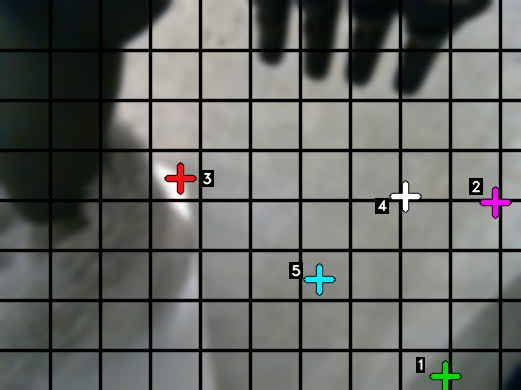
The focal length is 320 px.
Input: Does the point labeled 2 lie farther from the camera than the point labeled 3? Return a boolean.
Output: True
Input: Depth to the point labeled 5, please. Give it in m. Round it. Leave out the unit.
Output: 0.68
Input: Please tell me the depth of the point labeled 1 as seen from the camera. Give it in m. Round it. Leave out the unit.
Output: 0.95
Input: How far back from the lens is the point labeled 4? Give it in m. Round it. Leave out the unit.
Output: 0.66
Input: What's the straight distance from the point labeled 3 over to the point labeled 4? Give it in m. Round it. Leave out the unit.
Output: 0.46
